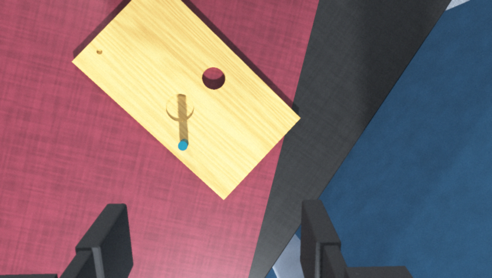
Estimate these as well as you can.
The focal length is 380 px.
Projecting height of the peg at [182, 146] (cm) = 4
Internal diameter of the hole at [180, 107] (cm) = 3
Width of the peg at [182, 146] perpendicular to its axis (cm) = 1
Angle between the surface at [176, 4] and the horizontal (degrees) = 0
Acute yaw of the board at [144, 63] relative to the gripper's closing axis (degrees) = 45
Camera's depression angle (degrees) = 82
